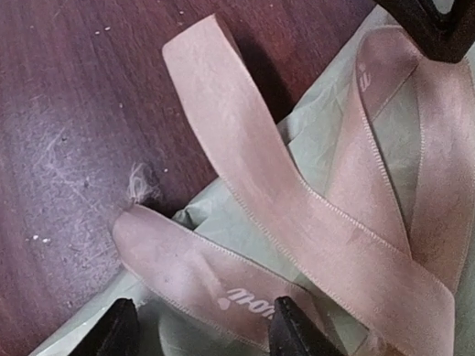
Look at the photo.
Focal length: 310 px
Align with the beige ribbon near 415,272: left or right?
From what I can see, right.
